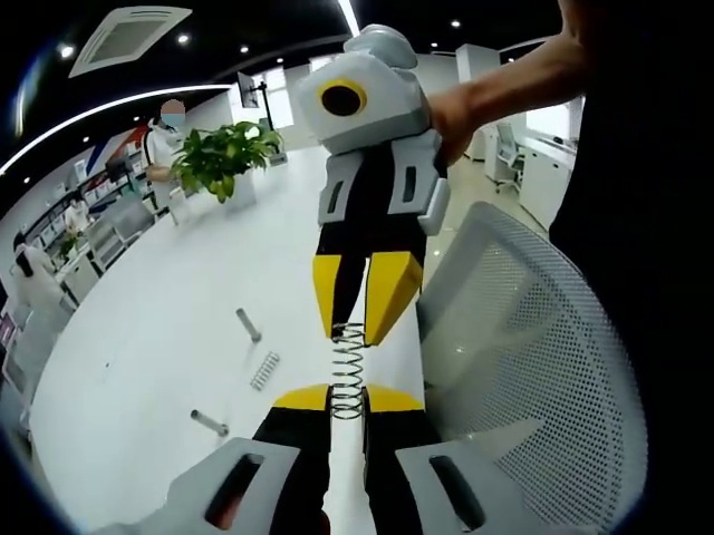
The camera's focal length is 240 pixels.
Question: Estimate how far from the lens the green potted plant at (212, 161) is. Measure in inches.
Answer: 22.1

